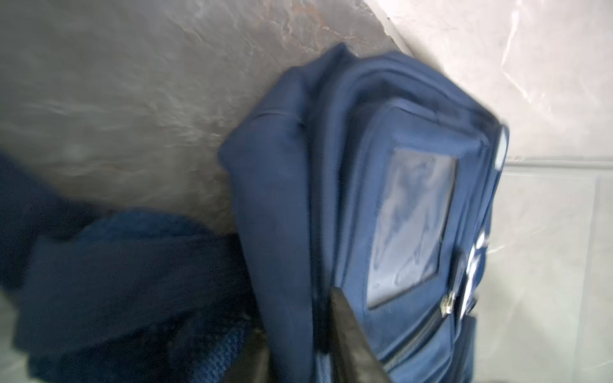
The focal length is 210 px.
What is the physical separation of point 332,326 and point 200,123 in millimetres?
92

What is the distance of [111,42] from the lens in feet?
0.242

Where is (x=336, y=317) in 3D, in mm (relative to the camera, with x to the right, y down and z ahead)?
(10, 41, 70)

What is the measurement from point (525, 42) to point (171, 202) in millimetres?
358

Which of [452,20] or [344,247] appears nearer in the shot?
[344,247]

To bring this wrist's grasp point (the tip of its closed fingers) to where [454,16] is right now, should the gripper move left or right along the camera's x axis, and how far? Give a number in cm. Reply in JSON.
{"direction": "right", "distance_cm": 15.1}

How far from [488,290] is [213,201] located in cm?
76.5

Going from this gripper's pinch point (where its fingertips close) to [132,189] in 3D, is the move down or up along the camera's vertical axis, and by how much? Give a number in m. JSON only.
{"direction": "up", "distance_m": 0.049}

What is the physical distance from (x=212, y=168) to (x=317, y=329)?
76mm

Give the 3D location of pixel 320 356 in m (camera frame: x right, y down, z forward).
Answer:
(0.005, 0.057, 0.075)

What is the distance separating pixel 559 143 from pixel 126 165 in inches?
28.32

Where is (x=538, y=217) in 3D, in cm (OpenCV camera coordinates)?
(57.9, 8.0, 53.4)

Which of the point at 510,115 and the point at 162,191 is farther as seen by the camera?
the point at 510,115

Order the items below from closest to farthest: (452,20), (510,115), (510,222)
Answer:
(452,20)
(510,115)
(510,222)

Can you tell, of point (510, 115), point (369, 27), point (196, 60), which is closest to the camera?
point (196, 60)

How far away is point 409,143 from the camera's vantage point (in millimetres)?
123

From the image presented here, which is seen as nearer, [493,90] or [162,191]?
[162,191]

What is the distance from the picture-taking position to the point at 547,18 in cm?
20.4

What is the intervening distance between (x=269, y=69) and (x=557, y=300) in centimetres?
77.8

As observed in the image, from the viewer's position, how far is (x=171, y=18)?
3.31 inches

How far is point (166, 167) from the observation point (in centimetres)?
8.7

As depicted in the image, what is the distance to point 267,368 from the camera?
59 mm

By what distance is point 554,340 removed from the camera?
49.1 centimetres

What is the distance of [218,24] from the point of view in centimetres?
9.5

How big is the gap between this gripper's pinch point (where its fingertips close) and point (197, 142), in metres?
0.083

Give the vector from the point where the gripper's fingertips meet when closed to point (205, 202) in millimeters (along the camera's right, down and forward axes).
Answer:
(-46, -43, 5)

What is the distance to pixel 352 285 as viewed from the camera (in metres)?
0.104
